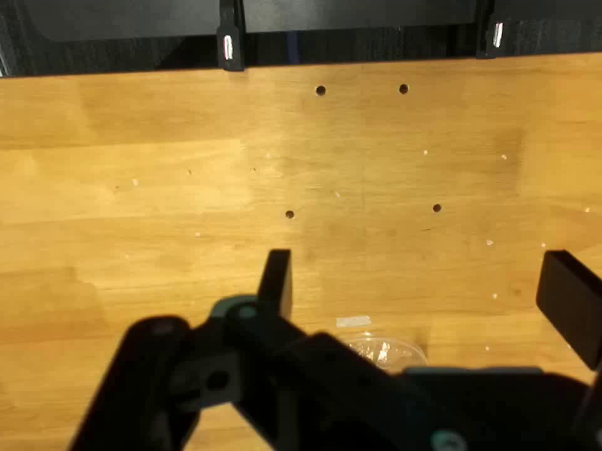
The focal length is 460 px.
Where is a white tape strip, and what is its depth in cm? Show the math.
Location: (353, 321)
Edges: (335, 323), (371, 320)
Size in pixels = sqrt((371 - 335)**2 + (323 - 320)**2) = 36 px
True size ~ 4.3 cm
Depth = focal length * true size / size in pixels = 460 * 4.3 / 36 = 54.9 cm
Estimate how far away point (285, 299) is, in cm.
13.3
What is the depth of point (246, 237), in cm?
51.2
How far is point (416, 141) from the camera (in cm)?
47.7
